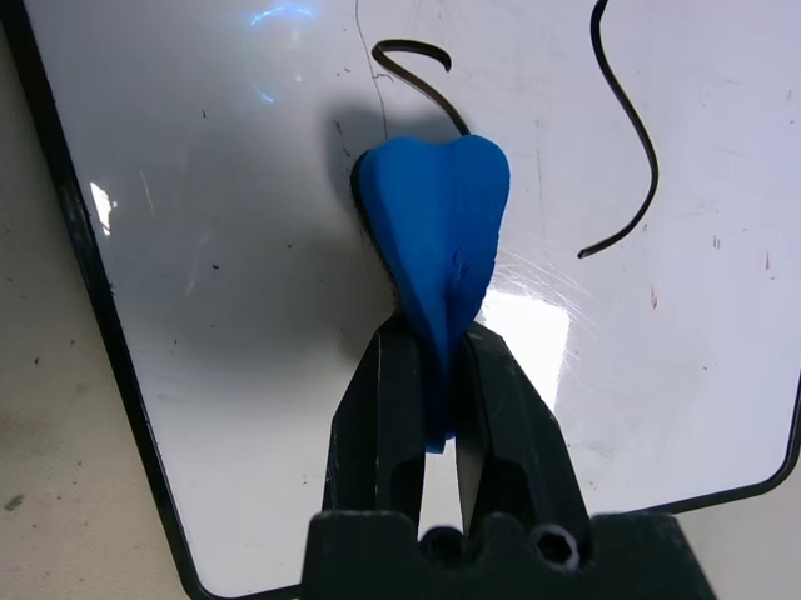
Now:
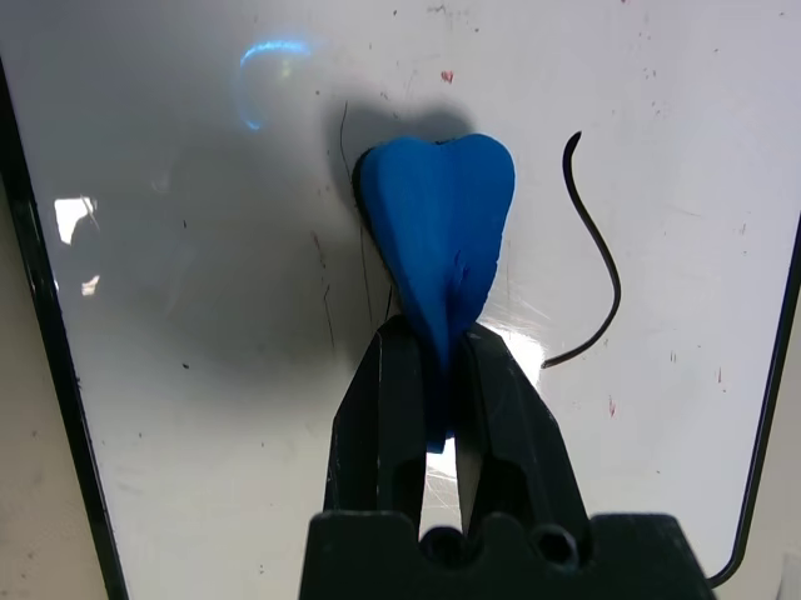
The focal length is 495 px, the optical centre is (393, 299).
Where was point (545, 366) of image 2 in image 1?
[581, 256]
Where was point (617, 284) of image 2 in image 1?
[654, 164]
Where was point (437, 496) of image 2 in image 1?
hidden
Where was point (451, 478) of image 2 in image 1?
hidden
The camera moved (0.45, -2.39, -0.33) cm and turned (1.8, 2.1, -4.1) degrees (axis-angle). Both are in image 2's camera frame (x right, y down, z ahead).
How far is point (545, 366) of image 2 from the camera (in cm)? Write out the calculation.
Match in image 1: (581, 256)
Lens distortion: small
Corrected for the turn = (581, 256) rotated by (-1.8, -2.1, 4.1) degrees = (562, 285)
Shift in y = 285 - 366 = -81 px
Pixels from centre = 285 - 299 = -14 px
Depth = (focal length × move down - pixels from centre × move ahead) / shift = (495 × (-2.39) - (-14) × (-0.33)) / (-81) = (-1183.05 - 4.62) / (-81) = -1187.67 / (-81) = 14.7 cm
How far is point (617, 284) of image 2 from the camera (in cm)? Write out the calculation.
Match in image 1: (654, 164)
Lens distortion: small
Corrected for the turn = (654, 164) rotated by (-1.8, -2.1, 4.1) degrees = (638, 201)
Shift in y = 201 - 284 = -83 px
Pixels from centre = 201 - 299 = -98 px
Depth = (focal length × move down - pixels from centre × move ahead) / shift = (495 × (-2.39) - (-98) × (-0.33)) / (-83) = (-1183.05 - 32.34) / (-83) = -1215.39 / (-83) = 14.6 cm
